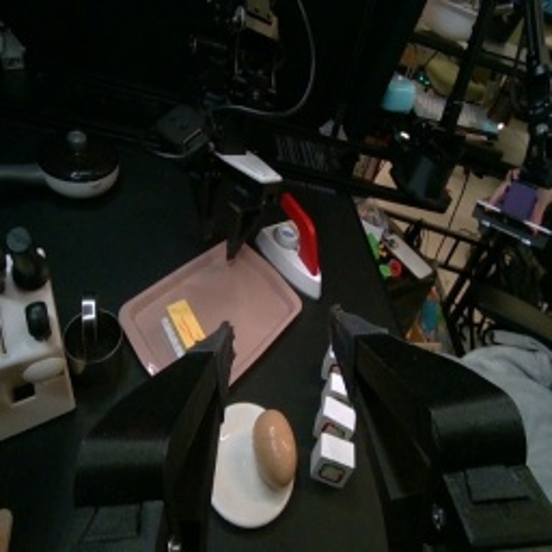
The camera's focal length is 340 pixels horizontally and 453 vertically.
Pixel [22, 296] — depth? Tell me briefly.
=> 24.3 centimetres.
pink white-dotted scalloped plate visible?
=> No.
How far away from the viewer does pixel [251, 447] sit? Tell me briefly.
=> That's 33.2 centimetres.
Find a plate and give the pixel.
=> [212, 313]
